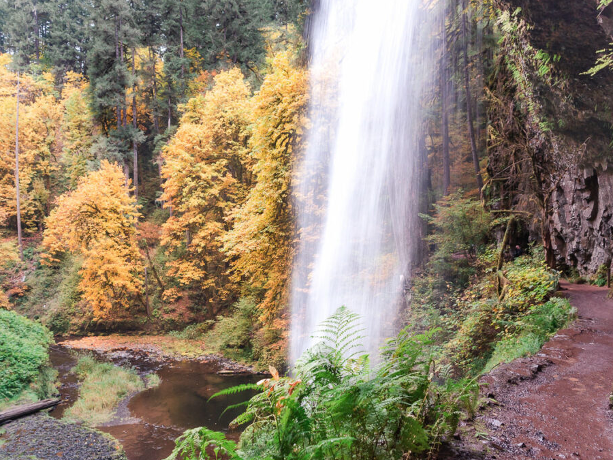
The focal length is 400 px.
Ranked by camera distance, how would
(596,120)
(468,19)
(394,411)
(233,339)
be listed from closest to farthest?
1. (394,411)
2. (596,120)
3. (468,19)
4. (233,339)

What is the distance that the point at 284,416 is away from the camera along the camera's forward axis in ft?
7.53

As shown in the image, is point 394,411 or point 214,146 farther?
point 214,146

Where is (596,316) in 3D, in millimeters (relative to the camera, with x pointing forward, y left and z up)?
(7099, -5047, -1506)

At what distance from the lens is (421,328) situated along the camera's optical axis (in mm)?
10649

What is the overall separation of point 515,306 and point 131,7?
3165 centimetres

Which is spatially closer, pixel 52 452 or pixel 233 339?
pixel 52 452

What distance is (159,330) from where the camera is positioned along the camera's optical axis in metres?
20.4

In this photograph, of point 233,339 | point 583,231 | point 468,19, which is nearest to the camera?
point 583,231

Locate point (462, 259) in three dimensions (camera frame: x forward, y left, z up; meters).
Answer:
(11.59, -4.46, -0.84)

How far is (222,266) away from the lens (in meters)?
20.0

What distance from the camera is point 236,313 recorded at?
1740cm

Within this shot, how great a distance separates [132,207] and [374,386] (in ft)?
64.7

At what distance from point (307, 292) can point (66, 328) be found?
52.4 ft

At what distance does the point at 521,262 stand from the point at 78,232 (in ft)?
62.1

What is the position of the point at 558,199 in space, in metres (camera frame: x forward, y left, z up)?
(11.26, -6.95, 0.85)

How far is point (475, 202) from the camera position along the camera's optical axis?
38.0ft

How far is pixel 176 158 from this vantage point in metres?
20.0

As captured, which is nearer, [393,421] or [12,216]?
[393,421]

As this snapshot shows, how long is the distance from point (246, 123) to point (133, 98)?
12099 mm

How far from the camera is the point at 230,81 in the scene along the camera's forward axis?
20.2 m

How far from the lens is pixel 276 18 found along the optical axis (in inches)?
1285

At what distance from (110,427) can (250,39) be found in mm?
24600
